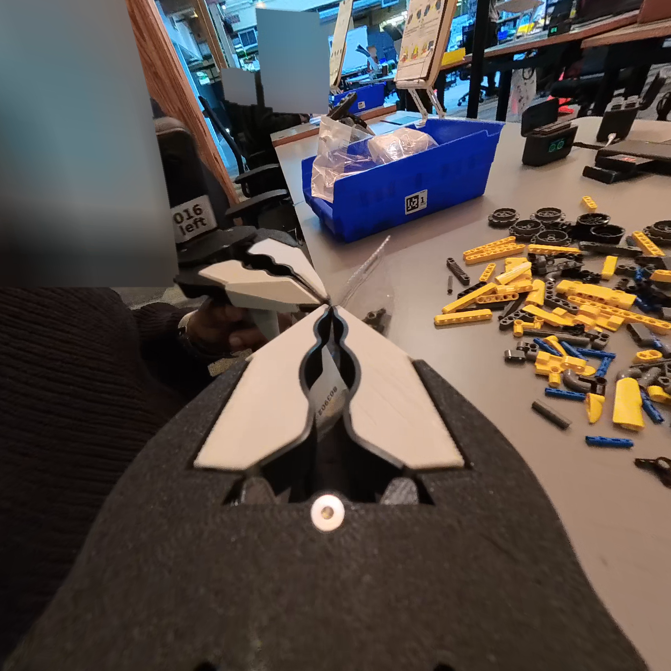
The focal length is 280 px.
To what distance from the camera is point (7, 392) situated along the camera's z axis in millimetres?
154

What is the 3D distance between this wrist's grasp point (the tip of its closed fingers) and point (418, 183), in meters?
0.39

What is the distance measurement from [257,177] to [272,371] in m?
1.54

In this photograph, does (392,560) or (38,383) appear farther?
(38,383)

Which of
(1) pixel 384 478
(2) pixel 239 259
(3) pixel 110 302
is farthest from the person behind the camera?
(3) pixel 110 302

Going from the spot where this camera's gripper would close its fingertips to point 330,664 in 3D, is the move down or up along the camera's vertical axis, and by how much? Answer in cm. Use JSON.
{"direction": "down", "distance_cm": 5.8}

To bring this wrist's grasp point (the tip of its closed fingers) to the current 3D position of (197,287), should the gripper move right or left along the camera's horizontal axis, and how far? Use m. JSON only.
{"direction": "left", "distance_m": 0.090}

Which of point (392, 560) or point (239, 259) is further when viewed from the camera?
point (239, 259)

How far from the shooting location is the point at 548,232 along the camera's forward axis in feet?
1.16

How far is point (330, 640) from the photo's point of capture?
39 mm

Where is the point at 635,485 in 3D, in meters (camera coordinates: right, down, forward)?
(0.177, 0.089, 0.167)

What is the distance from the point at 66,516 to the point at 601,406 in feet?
1.09

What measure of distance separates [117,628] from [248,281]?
151mm

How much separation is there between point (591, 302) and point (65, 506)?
0.42 metres

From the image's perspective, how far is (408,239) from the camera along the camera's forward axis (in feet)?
1.46

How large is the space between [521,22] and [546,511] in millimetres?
6806

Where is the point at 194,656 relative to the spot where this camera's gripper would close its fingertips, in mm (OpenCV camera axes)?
(-19, 57, -115)

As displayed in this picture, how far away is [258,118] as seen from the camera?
1.88 m

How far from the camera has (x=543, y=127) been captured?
520 millimetres

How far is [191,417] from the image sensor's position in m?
0.07

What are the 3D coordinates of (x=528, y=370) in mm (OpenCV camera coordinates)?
(162, 29, 236)

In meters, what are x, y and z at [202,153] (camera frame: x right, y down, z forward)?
(-0.726, -0.994, 1.538)

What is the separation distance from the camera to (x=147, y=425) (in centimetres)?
21.0

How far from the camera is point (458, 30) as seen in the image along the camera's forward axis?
457.5 centimetres

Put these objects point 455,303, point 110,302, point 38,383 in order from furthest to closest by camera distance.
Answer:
point 455,303 > point 110,302 > point 38,383

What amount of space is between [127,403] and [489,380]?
286 millimetres

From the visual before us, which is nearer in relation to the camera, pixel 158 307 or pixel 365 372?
pixel 365 372
